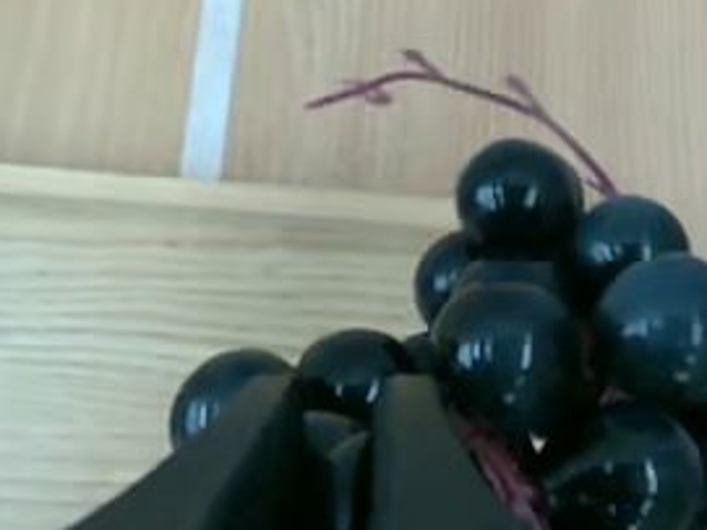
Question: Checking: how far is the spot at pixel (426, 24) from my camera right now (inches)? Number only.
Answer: 12

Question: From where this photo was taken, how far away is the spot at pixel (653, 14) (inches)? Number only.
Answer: 12

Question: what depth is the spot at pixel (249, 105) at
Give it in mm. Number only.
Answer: 312

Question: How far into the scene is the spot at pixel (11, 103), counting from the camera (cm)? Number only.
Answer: 32

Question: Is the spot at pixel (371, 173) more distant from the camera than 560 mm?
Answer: no

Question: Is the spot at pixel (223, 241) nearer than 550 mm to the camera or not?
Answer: yes

